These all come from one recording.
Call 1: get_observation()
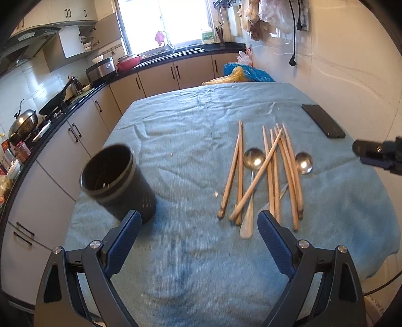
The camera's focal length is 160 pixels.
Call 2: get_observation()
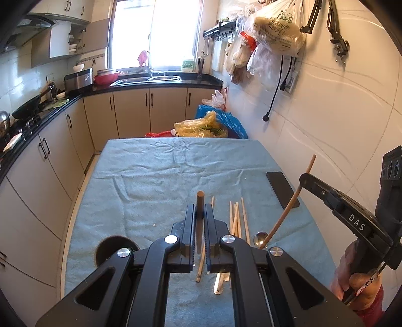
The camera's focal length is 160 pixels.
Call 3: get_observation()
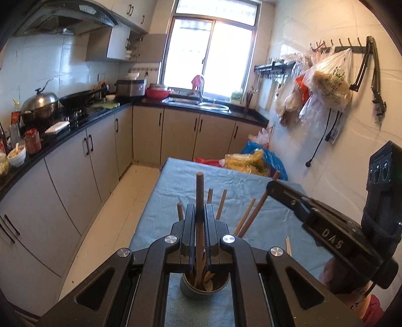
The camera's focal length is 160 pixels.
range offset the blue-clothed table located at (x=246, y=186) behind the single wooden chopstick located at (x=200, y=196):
50 cm
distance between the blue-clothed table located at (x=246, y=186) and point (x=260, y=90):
160 cm
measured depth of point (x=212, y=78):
182 cm
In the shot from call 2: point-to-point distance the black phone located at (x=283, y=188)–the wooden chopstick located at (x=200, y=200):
46 cm
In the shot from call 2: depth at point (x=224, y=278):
26 cm
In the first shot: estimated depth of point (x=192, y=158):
29 cm
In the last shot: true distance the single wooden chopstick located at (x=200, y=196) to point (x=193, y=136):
152 cm
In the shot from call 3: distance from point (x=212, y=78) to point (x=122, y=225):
200 cm
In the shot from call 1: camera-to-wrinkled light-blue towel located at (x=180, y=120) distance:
40 cm
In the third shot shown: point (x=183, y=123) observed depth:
152 cm
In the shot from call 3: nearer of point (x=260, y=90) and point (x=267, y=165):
Point (x=267, y=165)
